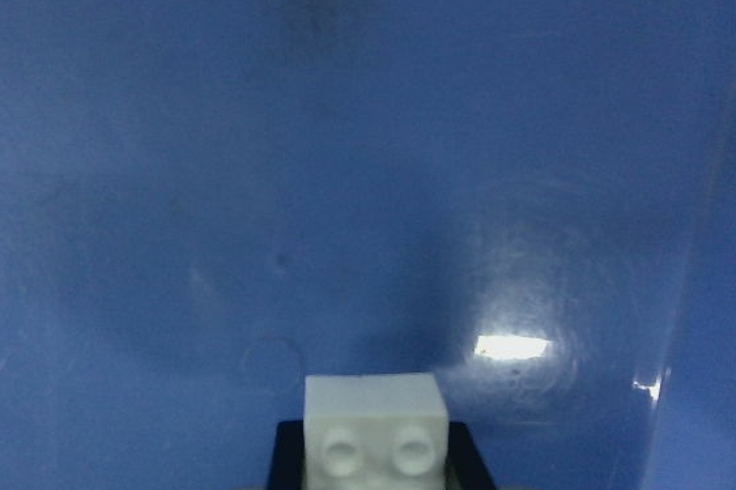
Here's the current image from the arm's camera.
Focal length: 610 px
- Lining up with the white block at (374, 429) — what's the left/right and up/down move for the gripper (metres)?
- Left by 0.002 m; up by 0.017 m
- Depth to the white block at (374, 429), please. Answer in metres.
- 0.135 m
